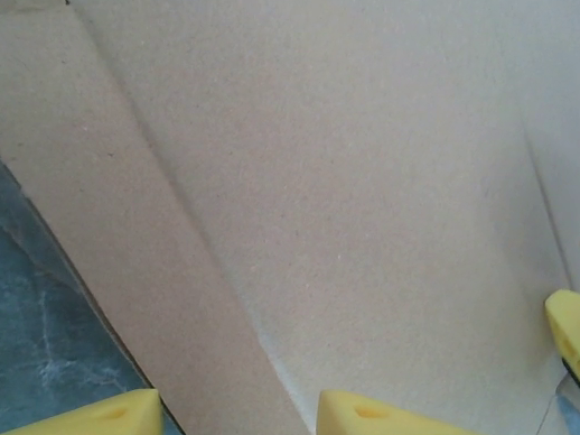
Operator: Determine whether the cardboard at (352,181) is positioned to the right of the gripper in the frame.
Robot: Yes
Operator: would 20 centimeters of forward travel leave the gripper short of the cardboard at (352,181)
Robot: No
